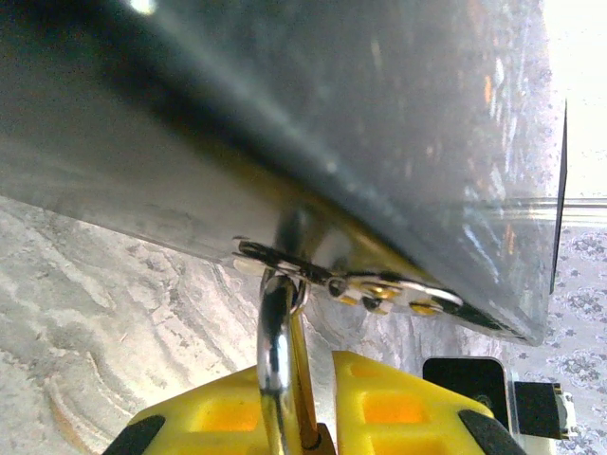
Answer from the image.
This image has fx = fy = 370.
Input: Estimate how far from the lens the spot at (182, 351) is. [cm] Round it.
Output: Roughly 11 cm from the viewpoint.
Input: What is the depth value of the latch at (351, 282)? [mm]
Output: Roughly 47 mm from the viewpoint.
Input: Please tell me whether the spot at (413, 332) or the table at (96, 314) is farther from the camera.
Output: The spot at (413, 332) lies farther out.
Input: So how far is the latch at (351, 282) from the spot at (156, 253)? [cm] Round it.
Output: Straight line: 8 cm.
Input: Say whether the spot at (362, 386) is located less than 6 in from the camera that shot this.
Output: yes
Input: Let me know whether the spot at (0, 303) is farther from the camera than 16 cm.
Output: no
